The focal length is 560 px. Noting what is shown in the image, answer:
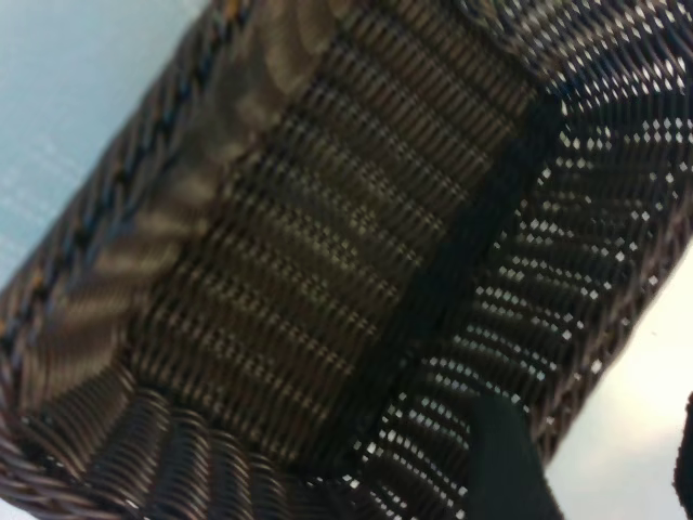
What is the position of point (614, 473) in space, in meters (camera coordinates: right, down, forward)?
(0.149, 0.130, 0.321)

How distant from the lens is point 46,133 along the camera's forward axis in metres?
0.23

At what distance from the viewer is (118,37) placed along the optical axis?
0.752 feet

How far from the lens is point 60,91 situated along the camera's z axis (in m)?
0.23

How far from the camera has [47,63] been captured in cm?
22.5

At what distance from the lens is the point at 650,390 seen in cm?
31.7

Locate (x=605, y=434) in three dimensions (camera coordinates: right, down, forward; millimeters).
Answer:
(142, 106, 317)

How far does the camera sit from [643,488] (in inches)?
12.89

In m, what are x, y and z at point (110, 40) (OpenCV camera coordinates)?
(-0.098, -0.083, 0.229)

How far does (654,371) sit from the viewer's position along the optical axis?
315mm

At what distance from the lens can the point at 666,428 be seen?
0.32 m

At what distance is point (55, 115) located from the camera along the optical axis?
0.23 m
